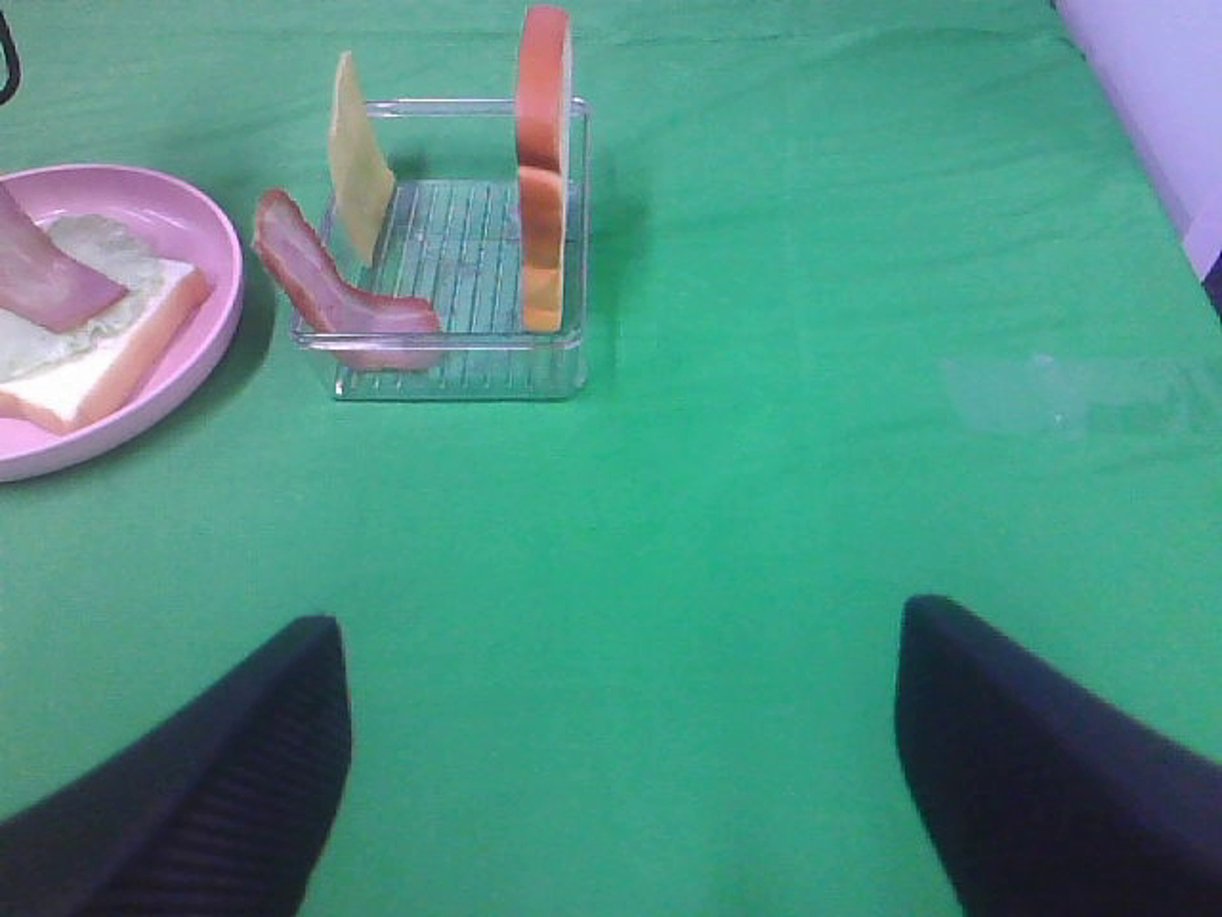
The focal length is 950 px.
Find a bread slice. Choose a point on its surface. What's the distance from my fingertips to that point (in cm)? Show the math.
Where the fingertips would meet: pixel (612, 672), depth ≈ 12.0 cm
Bread slice: pixel (73, 392), depth ≈ 43.7 cm
Forward = object depth - fingertip depth = 43.7 - 12.0 = 31.7 cm
Right of the fingertips ≈ -24.4 cm
Down from the fingertips ≈ -4.5 cm
Total distance = sqrt(forward^2 + right^2 + down^2) = sqrt(31.7^2 + (-24.4)^2 + (-4.5)^2) = 40.3 cm
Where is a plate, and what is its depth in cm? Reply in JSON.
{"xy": [172, 214], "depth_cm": 52.7}
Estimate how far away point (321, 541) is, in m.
0.413
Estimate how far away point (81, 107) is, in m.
0.621
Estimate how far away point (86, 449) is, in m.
0.426
